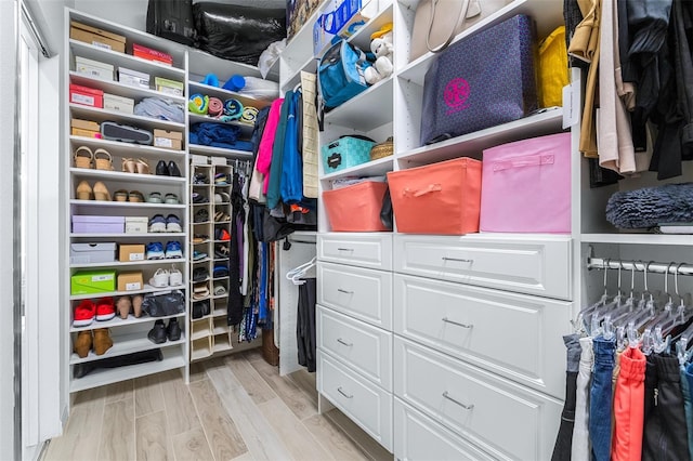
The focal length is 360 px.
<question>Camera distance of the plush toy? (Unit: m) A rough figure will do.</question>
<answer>The plush toy sits about 1.4 m away.</answer>
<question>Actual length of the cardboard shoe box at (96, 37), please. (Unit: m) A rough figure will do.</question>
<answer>I'd guess 0.3 m.</answer>
